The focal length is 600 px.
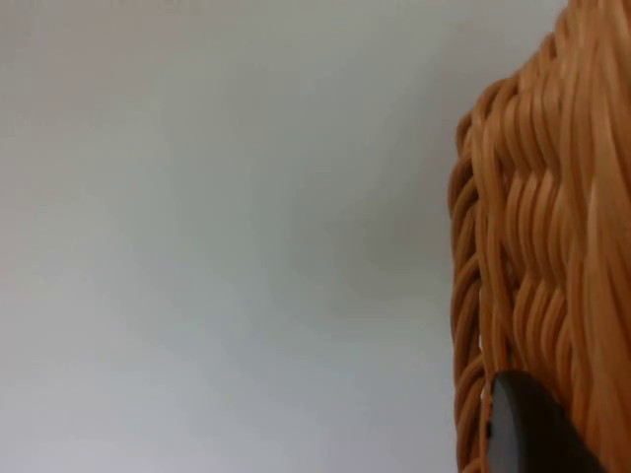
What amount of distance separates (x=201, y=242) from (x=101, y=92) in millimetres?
70

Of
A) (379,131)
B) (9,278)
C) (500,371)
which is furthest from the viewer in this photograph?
(379,131)

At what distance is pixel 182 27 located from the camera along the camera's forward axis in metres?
0.251

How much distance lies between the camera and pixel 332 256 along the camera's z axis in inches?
11.20

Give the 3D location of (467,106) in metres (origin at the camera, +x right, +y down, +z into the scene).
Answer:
(0.079, -0.075, 0.325)

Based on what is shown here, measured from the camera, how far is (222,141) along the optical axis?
0.259m

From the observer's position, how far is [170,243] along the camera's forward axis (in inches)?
9.75

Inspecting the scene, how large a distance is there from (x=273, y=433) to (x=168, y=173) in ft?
0.400

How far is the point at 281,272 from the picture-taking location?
0.272 meters

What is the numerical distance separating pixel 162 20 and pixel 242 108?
4.7 centimetres

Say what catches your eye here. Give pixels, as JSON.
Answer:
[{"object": "wicker basket", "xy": [542, 246]}]

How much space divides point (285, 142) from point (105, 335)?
0.112m

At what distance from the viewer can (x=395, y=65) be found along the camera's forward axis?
0.303m

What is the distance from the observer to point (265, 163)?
10.57 inches

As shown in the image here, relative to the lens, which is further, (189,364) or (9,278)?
(189,364)

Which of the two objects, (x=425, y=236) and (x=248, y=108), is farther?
(x=425, y=236)

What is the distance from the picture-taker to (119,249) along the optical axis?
0.238m

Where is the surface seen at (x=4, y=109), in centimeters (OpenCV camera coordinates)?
(-11.3, -5.0, 22.0)
